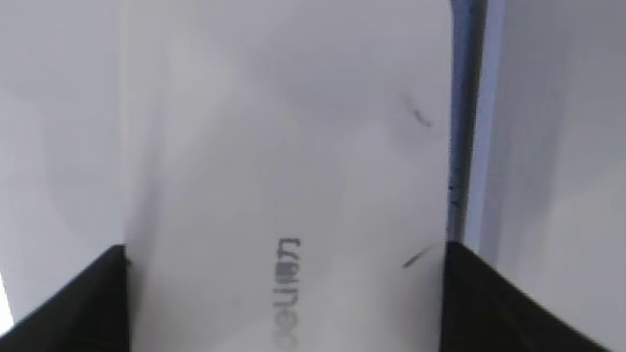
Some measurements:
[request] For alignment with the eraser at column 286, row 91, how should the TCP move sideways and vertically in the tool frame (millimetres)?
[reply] Right 1 mm and up 43 mm.
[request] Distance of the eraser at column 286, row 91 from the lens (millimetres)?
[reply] Roughly 101 mm.
